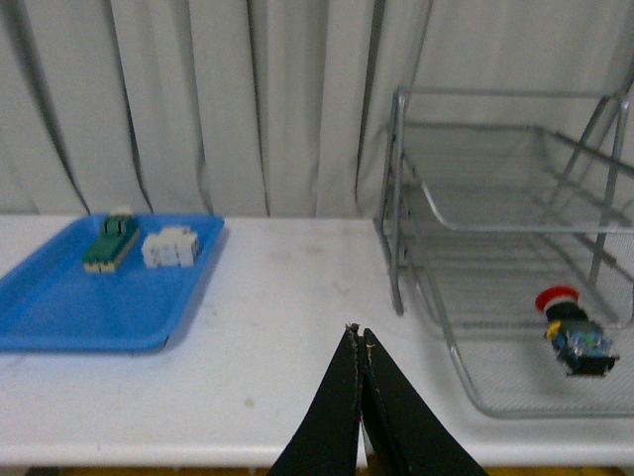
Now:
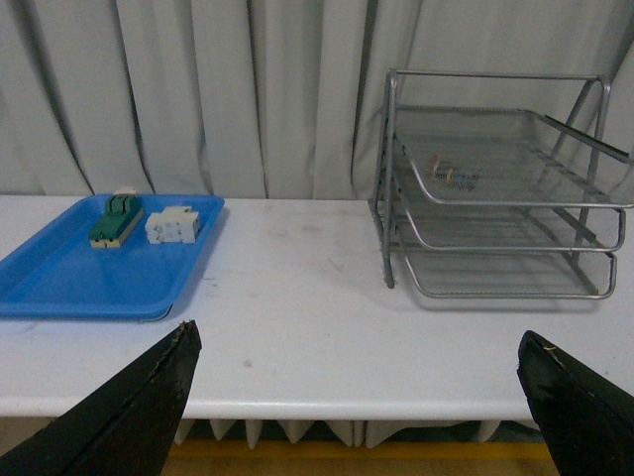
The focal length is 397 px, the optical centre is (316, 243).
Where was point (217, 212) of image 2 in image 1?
[217, 233]
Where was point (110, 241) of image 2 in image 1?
[105, 265]
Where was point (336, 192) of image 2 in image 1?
[340, 211]
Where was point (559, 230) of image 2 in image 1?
[574, 252]
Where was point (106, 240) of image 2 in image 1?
[100, 264]
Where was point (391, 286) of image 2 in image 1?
[400, 313]
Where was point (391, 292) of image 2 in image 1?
[401, 319]
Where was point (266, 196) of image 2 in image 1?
[268, 216]
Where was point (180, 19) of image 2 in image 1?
[179, 35]
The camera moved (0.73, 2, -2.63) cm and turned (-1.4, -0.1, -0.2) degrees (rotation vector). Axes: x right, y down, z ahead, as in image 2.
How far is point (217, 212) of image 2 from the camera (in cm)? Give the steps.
In image 1: (217, 233)
Lens distortion: small
Without the rotation = (217, 233) rotated by (1.4, 0.1, 0.2) degrees = (218, 223)
Parallax in y = 223 − 212 = 11 px
Pixels from centre = 223 − 243 = -20 px
Depth = (focal length × move down − pixels from centre × move ahead) ÷ parallax = (397 × 2 − (-20) × (-2.63)) ÷ 11 = (794 − 52.6) ÷ 11 = 741.4 ÷ 11 = 67.4 cm
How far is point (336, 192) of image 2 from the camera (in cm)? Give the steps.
In image 1: (340, 211)
Lens distortion: small
Without the rotation = (340, 211) rotated by (1.4, 0.1, 0.2) degrees = (341, 201)
Parallax in y = 201 − 192 = 9 px, too small to triangulate
Depth by eye ≈ 72.8 cm
